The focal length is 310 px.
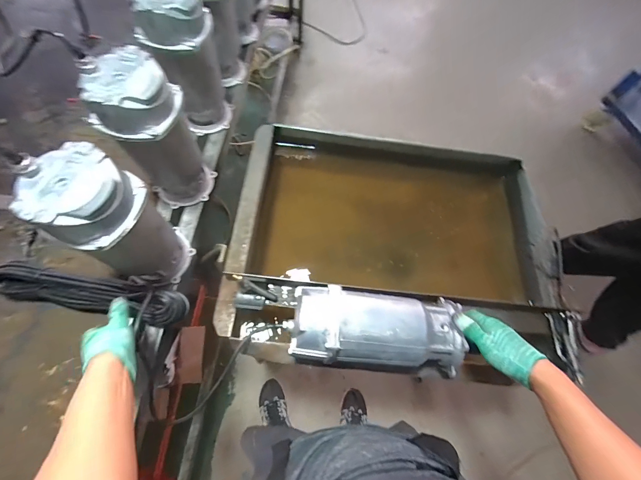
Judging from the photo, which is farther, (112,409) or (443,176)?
(443,176)

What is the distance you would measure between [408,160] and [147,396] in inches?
34.56

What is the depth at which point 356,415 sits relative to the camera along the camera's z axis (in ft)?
4.102

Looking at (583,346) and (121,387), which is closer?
(121,387)

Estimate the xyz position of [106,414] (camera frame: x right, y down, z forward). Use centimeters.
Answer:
(-24.6, 20.0, 35.2)

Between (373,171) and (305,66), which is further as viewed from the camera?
(305,66)

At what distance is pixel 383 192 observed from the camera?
3.284ft

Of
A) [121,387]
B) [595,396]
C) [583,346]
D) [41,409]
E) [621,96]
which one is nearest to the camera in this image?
[121,387]

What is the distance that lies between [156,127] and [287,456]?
57.5cm

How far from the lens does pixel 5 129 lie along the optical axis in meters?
0.786

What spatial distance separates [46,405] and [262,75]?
1989 millimetres

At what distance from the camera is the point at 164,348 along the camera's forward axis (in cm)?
118.4

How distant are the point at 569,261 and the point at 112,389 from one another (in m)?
1.612

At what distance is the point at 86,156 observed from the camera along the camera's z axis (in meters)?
0.399

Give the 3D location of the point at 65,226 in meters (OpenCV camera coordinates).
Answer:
(-0.318, -0.017, 0.381)

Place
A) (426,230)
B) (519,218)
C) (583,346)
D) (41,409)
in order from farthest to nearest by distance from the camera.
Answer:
(583,346)
(426,230)
(519,218)
(41,409)

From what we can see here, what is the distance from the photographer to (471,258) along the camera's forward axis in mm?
924

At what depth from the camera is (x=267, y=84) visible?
1933mm

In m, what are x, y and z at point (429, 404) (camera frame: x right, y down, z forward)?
(0.495, 0.748, 1.391)

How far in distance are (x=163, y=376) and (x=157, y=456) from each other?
10.66 inches

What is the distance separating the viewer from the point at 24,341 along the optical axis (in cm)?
57.8

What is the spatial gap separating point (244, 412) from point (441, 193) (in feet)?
3.732

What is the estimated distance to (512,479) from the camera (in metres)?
1.201
